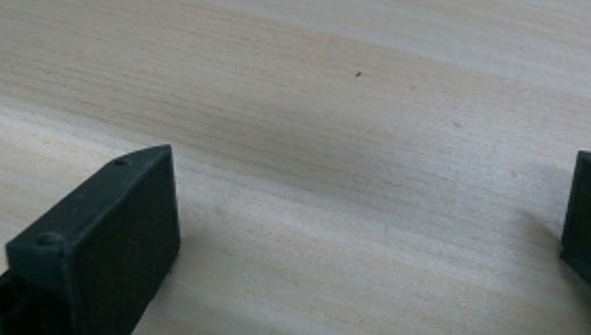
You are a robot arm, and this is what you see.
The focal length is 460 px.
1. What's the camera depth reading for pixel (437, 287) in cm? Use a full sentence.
The picture puts pixel (437, 287) at a depth of 9.7 cm.
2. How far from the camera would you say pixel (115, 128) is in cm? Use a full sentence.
Pixel (115, 128) is at a depth of 11.9 cm.
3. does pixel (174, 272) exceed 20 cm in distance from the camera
nope
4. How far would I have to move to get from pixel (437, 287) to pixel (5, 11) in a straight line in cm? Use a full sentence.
Pixel (437, 287) and pixel (5, 11) sit about 14.2 cm from each other.
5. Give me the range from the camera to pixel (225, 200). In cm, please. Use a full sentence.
Along the camera's viewing axis, pixel (225, 200) is 10.9 cm out.
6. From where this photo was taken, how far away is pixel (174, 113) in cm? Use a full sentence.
From the viewpoint of this photo, pixel (174, 113) is 12.0 cm away.
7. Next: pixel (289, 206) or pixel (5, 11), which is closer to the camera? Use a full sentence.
Out of pixel (289, 206) and pixel (5, 11), closest to the camera is pixel (289, 206).
